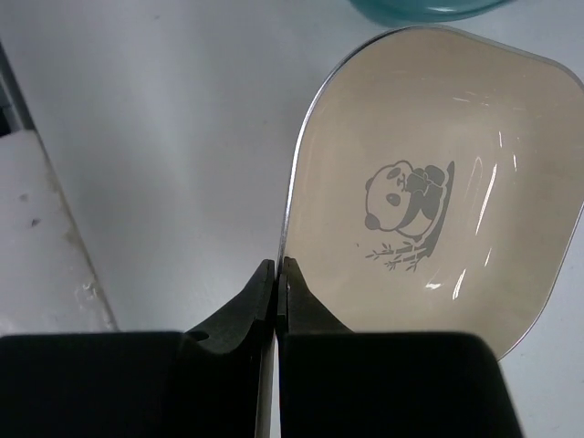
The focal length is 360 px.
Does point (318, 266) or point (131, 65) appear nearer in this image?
point (318, 266)

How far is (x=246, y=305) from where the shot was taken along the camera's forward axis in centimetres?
9.5

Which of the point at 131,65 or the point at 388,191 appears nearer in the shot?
the point at 388,191

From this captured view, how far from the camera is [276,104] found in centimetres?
28.4

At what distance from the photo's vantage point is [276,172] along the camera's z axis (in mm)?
286

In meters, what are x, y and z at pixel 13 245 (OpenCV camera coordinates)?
(-0.218, 0.018, 0.276)

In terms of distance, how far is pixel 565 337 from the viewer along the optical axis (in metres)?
0.30

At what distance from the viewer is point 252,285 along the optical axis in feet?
0.37

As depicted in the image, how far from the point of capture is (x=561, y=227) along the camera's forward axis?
17.9cm

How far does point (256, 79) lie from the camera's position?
28.2cm

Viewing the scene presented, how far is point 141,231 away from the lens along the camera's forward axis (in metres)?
0.28

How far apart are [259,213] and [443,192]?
0.15m

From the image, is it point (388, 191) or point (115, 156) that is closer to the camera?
point (388, 191)

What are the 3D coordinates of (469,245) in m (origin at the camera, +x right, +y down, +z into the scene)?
(0.096, 0.013, 0.196)

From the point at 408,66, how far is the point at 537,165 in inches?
3.43

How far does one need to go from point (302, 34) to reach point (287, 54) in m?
0.02

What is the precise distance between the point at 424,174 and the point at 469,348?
0.16 metres
